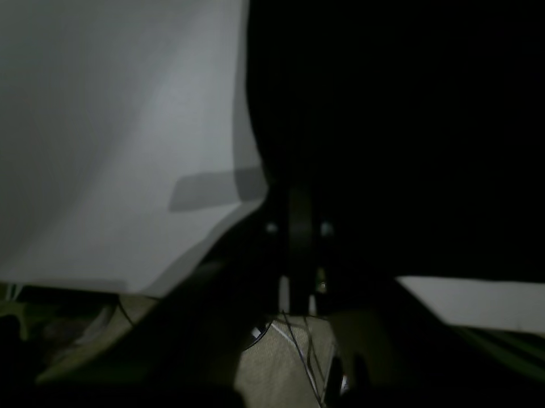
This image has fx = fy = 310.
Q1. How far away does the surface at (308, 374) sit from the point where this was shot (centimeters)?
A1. 82.0 cm.

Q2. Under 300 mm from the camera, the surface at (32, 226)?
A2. Yes.

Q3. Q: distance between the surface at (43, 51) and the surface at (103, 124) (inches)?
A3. 1.3 in.

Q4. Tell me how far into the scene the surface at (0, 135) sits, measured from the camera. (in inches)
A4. 4.6 in.

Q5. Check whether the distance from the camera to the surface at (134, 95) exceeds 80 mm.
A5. Yes.

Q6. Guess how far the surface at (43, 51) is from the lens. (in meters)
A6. 0.116 m.

